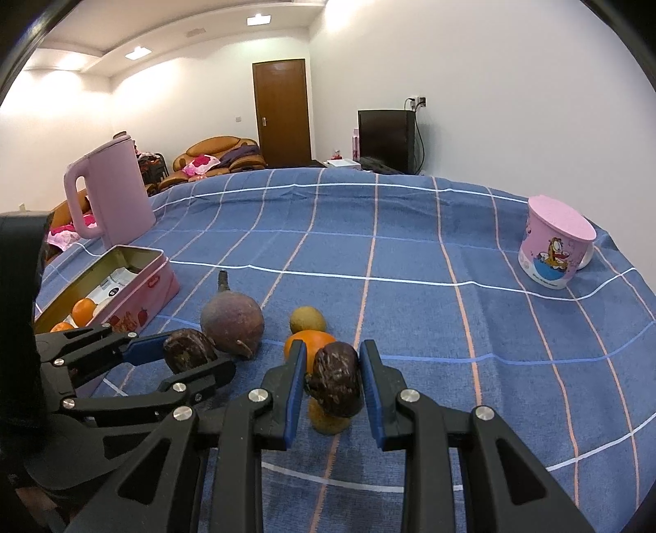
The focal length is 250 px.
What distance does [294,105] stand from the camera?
348.2cm

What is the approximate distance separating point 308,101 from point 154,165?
2758 mm

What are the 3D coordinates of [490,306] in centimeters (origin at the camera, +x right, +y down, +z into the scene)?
(14.9, 2.2, 20.1)

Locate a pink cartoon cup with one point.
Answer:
(554, 246)

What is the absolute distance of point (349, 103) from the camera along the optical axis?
223.2 cm

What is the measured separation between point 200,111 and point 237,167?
1564mm

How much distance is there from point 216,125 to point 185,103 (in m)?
0.72

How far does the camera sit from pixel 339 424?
125 mm

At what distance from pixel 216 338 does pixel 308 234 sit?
208 mm

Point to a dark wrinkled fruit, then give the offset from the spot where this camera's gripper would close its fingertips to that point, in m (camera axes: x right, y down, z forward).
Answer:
[338, 379], offset (0.002, 0.006, -0.026)

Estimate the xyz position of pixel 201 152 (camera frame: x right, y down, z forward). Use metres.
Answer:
(-1.942, -1.955, 3.066)

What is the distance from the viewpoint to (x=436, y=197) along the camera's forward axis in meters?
0.32

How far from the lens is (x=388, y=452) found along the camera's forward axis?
11.7 cm

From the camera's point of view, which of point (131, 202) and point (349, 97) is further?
point (349, 97)

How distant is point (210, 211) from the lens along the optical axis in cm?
40.6

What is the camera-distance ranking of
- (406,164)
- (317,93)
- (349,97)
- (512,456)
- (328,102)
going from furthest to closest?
(317,93) > (328,102) > (349,97) > (406,164) > (512,456)

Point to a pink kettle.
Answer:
(111, 193)

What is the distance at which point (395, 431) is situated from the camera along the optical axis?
0.06 meters

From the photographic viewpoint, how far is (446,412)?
2.70 inches

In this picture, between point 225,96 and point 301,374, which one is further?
point 225,96
